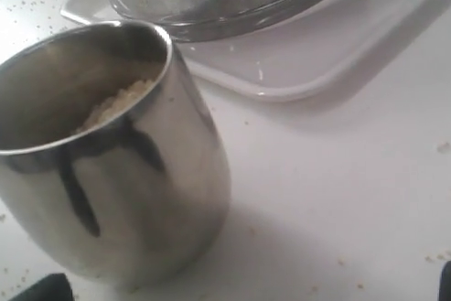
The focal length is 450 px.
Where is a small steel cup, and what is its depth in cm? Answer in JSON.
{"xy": [123, 199], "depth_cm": 13.2}
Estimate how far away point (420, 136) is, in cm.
20.8
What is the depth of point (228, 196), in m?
0.185
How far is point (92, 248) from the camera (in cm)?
14.1
